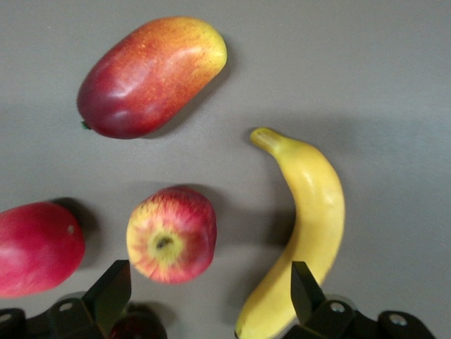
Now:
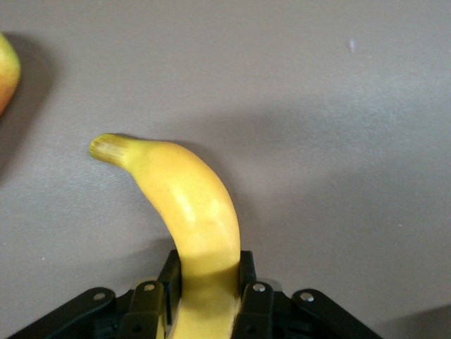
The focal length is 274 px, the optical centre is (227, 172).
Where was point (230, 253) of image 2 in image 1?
[329, 224]
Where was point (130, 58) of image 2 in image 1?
[289, 70]
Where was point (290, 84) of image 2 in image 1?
[398, 119]
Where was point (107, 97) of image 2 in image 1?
[265, 93]
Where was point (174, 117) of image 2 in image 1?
[306, 120]
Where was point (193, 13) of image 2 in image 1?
[345, 49]
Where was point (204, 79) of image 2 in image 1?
[337, 99]
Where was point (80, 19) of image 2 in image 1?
[264, 34]
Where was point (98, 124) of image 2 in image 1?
[253, 110]
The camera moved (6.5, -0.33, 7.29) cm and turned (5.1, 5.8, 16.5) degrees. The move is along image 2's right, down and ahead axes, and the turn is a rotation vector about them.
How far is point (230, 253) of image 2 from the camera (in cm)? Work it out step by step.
Same point in image 1: (329, 224)
Lens distortion: small
Without the rotation = (329, 224) rotated by (-5.1, -5.8, -16.5) degrees = (314, 220)
Shift in x = 314 - 230 = 84 px
Pixels from centre = 314 - 227 = 87 px
Depth = (focal length * move right - pixels from centre * move ahead) / shift = (274 * 6.5 - 87 * 7.29) / 84 = (1781 - 634.23) / 84 = 1146.77 / 84 = 13.7 cm
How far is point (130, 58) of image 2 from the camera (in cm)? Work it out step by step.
Same point in image 1: (289, 70)
Lens distortion: small
Without the rotation = (289, 70) rotated by (-5.1, -5.8, -16.5) degrees = (233, 89)
Shift in x = 233 - 130 = 103 px
Pixels from centre = 233 - 227 = 6 px
Depth = (focal length * move right - pixels from centre * move ahead) / shift = (274 * 6.5 - 6 * 7.29) / 103 = (1781 - 43.74) / 103 = 1737.26 / 103 = 16.9 cm
